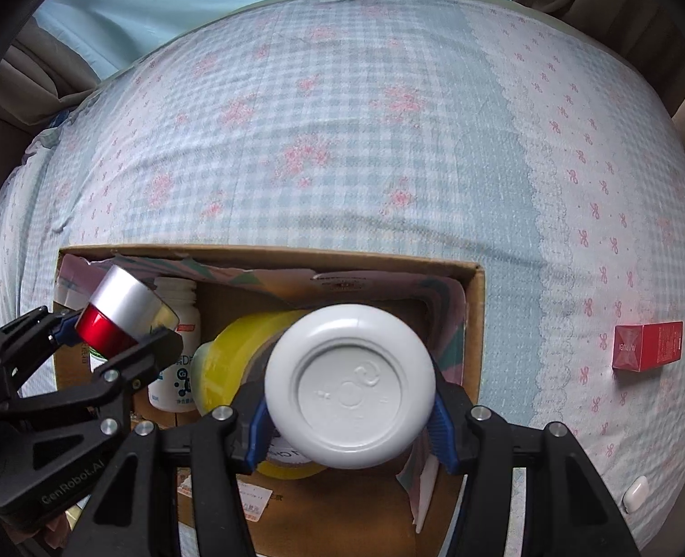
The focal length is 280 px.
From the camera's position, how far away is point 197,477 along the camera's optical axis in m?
0.048

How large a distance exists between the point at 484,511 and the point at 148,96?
0.548m

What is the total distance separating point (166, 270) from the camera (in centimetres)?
16.7

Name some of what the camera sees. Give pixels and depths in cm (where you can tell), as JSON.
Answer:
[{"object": "small white case", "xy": [636, 501]}, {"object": "red carton", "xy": [647, 345]}, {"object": "white jar", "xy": [351, 390], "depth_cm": 7.5}, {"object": "floral bedspread", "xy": [349, 162], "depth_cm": 21.4}]

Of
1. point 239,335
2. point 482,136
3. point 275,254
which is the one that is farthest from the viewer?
point 482,136

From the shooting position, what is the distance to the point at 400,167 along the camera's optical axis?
20.6 centimetres

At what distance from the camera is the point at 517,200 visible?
18.9cm

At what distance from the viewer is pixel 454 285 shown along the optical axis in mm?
110

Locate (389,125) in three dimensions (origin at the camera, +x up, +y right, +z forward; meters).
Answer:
(0.133, 0.040, 0.213)

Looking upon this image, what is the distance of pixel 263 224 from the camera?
0.715 feet

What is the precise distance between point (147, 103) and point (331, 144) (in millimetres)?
341

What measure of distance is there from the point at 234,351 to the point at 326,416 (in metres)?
0.071

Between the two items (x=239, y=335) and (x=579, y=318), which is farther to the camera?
(x=579, y=318)

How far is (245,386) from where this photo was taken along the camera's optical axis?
0.087 metres

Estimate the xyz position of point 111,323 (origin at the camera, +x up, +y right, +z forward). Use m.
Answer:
(-0.020, -0.111, 0.097)

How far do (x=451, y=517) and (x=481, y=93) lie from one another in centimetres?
33.0

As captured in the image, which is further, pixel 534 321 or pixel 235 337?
pixel 534 321

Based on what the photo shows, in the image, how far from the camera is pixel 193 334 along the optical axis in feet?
0.628
